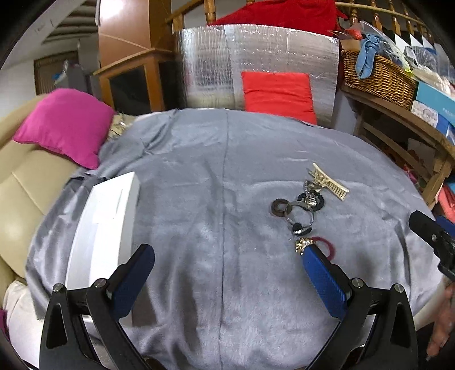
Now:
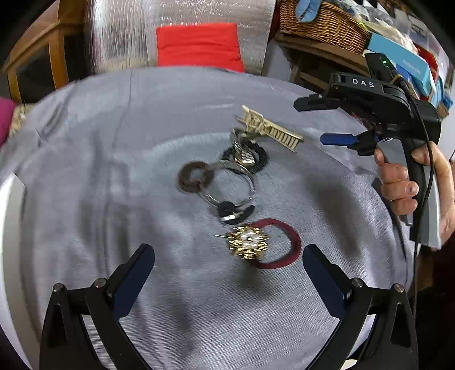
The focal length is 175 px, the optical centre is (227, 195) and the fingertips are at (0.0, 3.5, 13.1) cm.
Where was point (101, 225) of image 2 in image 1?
[221, 223]
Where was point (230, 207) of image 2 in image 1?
[299, 226]
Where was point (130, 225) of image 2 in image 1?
[240, 227]
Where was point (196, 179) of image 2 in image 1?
[282, 209]
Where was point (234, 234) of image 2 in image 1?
[299, 240]
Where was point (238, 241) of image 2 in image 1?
[300, 244]
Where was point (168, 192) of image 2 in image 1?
[263, 213]
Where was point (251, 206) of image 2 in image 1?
[310, 228]
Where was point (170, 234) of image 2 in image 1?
[264, 235]
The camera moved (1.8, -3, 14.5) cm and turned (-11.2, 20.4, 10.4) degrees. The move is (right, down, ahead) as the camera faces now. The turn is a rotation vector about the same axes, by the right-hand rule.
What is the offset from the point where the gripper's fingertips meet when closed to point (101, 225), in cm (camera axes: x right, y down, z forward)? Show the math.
Same point in image 1: (221, 223)
Lens distortion: too large to triangulate
Depth ≈ 15.0 cm
Right of the camera ≈ -13.4 cm
Down from the camera ≈ 3.2 cm
Offset = (right, down, depth) - fingertips = (-13.4, 3.2, 15.0) - (0.0, 3.5, 13.1) = (-13.4, -0.3, 1.9) cm
If I closed now, would that point be between the fingertips? no
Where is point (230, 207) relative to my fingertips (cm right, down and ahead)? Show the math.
Same point in image 1: (299, 226)
Lens distortion: too large to triangulate
Depth ≈ 16.3 cm
Right of the camera = (x - centre x) * depth / focal length = (230 - 227) * 16.3 / 175 = 0.3 cm
Down from the camera = (y - centre y) * depth / focal length = (207 - 195) * 16.3 / 175 = 1.1 cm
Offset = (right, down, depth) - fingertips = (0.3, 1.1, 16.3) - (0.0, 3.5, 13.1) = (0.3, -2.4, 3.2) cm
If I closed now, would that point be between the fingertips? no
